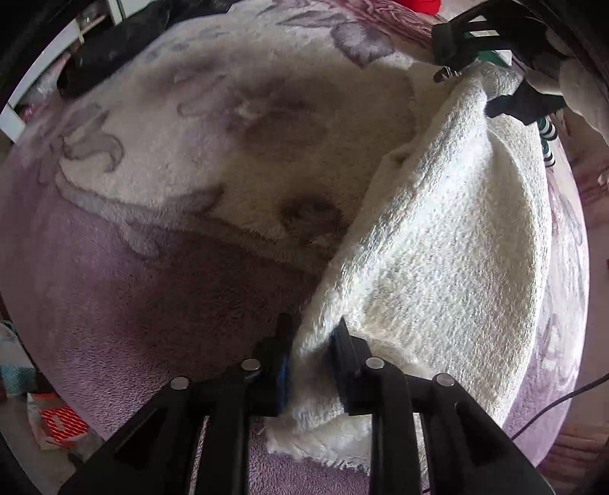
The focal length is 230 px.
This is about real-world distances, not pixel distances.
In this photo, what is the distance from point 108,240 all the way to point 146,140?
0.098m

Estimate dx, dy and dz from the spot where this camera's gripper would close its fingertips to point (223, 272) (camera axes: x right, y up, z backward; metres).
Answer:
(-0.052, 0.026, -0.013)

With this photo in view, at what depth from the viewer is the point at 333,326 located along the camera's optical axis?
101 mm

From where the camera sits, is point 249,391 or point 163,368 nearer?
point 249,391

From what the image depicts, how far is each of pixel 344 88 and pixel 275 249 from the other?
19.1cm

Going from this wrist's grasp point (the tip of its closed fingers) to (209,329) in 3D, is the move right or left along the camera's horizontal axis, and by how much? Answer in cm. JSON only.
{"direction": "left", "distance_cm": 6.1}

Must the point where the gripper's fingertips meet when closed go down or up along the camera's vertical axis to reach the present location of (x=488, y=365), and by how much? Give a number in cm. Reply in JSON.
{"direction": "down", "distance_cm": 4.6}

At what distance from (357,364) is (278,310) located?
0.250 ft

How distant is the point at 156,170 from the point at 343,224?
15.5cm

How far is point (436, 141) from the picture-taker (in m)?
0.112

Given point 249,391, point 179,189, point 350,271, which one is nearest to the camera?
point 249,391

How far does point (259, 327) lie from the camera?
0.453 ft

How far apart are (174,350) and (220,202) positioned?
106mm

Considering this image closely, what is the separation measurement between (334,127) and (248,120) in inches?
2.94

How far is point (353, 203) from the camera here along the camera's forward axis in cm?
16.3

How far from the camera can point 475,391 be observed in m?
0.120

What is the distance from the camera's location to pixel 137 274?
0.134m

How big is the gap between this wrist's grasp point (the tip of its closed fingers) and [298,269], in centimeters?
3.3

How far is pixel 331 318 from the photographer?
101 millimetres

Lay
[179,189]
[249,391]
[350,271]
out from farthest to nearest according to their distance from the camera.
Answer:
[179,189], [350,271], [249,391]

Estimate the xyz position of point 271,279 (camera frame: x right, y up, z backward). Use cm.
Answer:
(-2.2, -1.4, -14.6)

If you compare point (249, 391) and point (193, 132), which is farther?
point (193, 132)

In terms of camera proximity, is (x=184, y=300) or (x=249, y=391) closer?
(x=249, y=391)

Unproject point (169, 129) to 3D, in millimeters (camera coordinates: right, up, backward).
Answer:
(-125, 117, -163)

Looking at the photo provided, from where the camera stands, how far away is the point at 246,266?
0.146m

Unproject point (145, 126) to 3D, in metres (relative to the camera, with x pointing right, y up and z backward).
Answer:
(-0.158, 0.129, -0.162)

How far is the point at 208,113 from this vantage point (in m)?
0.171
